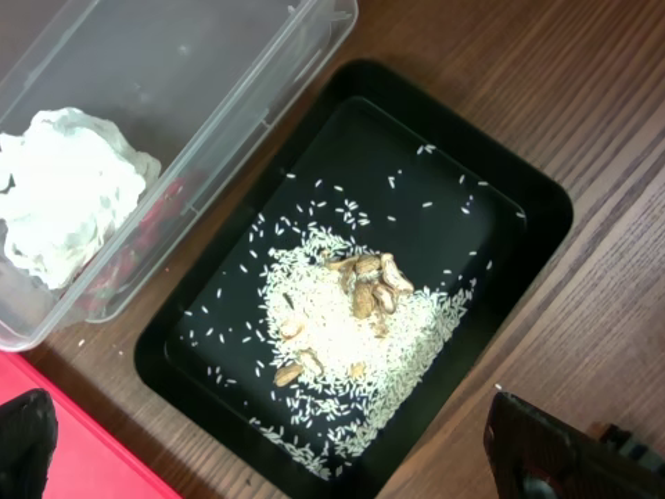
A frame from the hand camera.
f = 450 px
**Question:** Am I to the right of the black tray near (x=374, y=118), meaning I should slide left?
**Answer:** nope

**Question:** How far forward of the tool tip is the black tray near (x=374, y=118), along the tool axis?
**Answer:** about 0.276 meters

